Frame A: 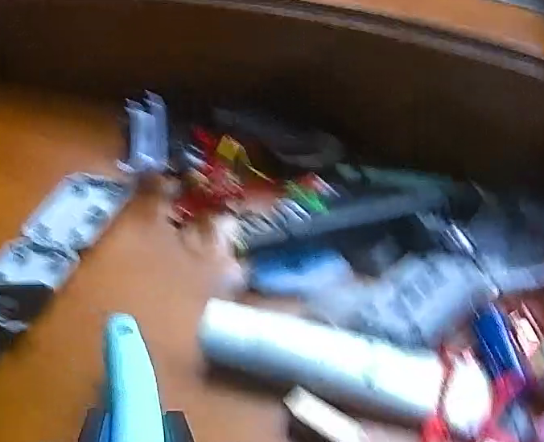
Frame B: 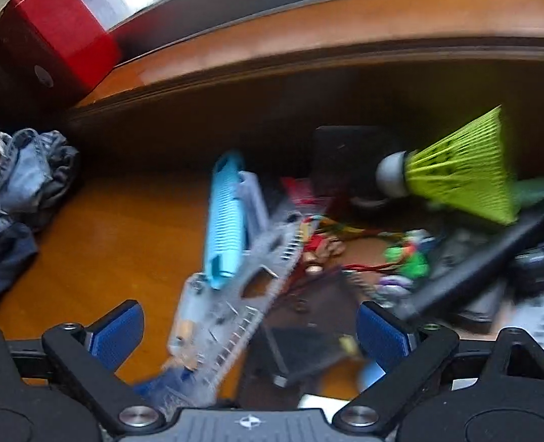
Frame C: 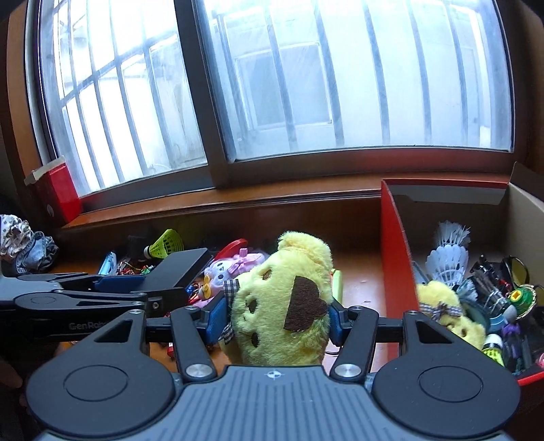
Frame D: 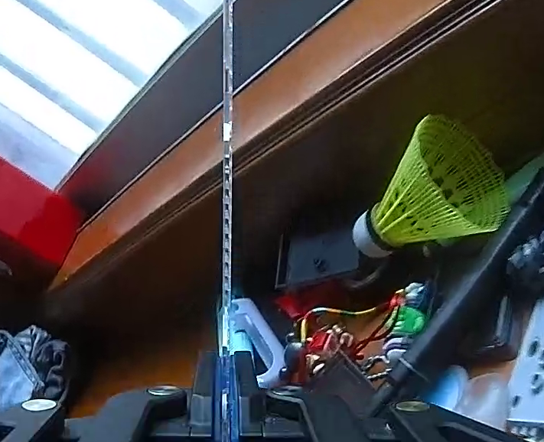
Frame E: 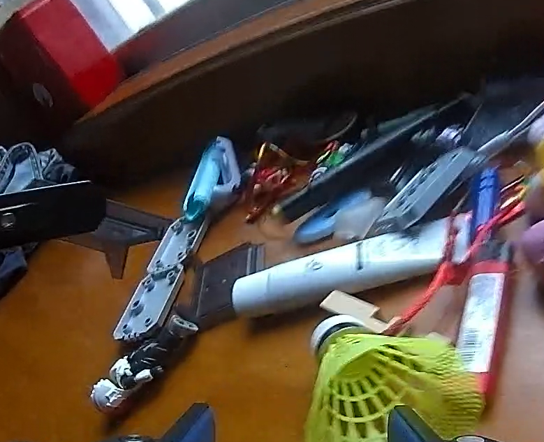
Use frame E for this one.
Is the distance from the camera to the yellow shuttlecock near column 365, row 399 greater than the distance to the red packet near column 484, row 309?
No.
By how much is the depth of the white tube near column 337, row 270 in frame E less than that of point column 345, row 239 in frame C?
15.6 centimeters.
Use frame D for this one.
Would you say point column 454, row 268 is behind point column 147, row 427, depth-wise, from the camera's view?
Yes.
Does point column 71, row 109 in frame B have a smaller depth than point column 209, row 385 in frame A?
No.
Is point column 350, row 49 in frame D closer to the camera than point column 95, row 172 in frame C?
Yes.
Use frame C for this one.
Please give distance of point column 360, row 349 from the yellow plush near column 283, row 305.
Approx. 4.6 centimeters.
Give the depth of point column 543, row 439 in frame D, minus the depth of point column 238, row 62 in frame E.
-27.5 centimeters.
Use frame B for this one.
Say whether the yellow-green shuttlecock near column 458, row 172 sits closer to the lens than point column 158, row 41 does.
Yes.
